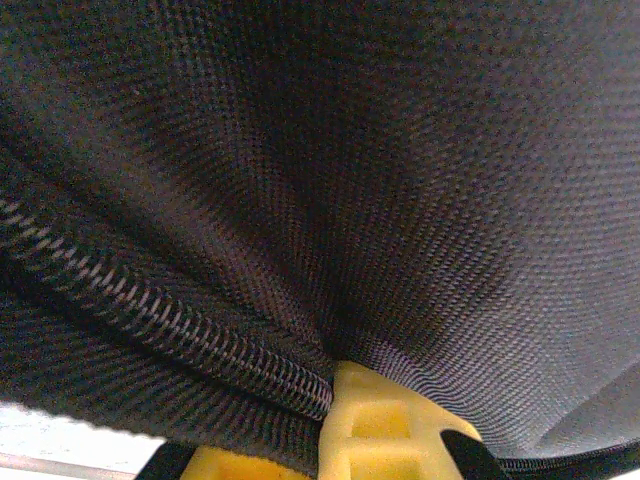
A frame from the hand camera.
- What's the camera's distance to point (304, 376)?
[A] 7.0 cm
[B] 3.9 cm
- [A] 7.0 cm
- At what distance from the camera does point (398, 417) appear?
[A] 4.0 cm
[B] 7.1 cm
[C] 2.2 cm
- [B] 7.1 cm
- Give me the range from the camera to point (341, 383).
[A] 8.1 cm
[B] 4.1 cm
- [A] 8.1 cm
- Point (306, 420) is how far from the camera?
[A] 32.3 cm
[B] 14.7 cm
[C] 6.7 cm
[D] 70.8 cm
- [C] 6.7 cm
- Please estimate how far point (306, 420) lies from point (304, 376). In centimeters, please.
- 0.7 cm.
